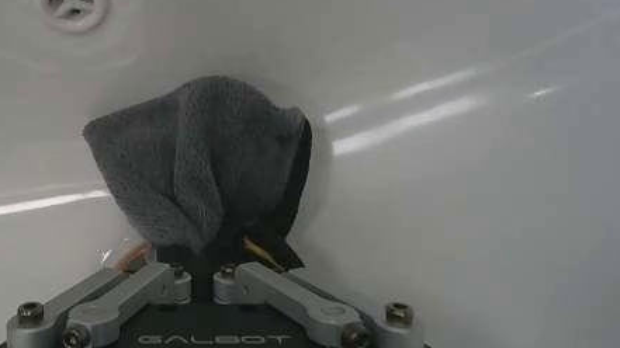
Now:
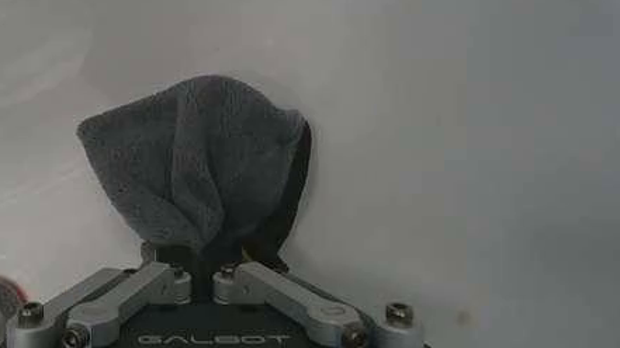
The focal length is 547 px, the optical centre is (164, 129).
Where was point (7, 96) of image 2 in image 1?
[248, 26]
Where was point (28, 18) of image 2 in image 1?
out of view
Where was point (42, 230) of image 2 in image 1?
hidden
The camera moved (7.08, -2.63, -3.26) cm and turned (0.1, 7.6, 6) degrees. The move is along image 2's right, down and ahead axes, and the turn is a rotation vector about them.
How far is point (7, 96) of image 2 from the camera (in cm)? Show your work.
Same point in image 1: (248, 26)
Lens distortion: small
Corrected for the turn = (248, 26) rotated by (-0.1, -7.6, -6) degrees = (164, 24)
Disparity in x = 164 − 7 = 157 px
Pixels from centre = 164 − 164 = 0 px
Depth = (focal length × move right − pixels from centre × move ahead) ÷ disparity = (547 × 7.08 − 0 × (-3.26)) ÷ 157 = (3872.76 − 0) ÷ 157 = 3872.76 ÷ 157 = 24.7 cm
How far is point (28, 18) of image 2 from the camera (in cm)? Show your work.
Same point in image 1: out of view, so can't triangulate
Depth by eye ≈ 22.4 cm
